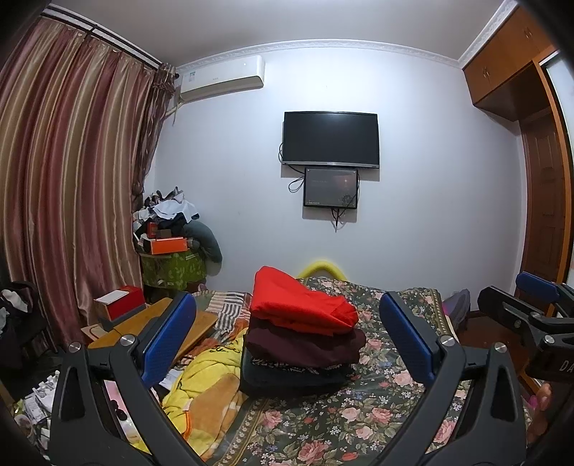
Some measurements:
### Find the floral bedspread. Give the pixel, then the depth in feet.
(358, 411), 1 foot

